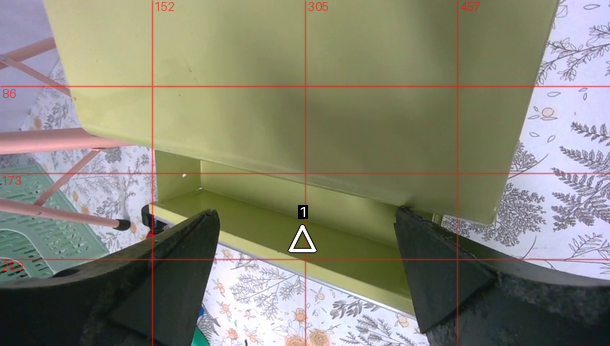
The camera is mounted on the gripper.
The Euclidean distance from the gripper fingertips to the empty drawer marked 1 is 10.1 cm.
